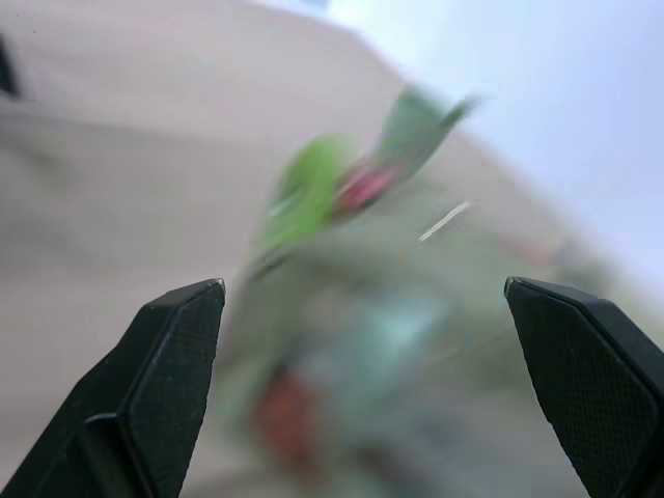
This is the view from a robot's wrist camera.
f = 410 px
The point at (596, 471) has a depth from the camera of three inches.
As far as I can tell, the point at (541, 395) is three inches from the camera.
distance from the point at (151, 467) to the point at (610, 480) is roughly three inches
The camera is separated from the point at (574, 376) by three inches.
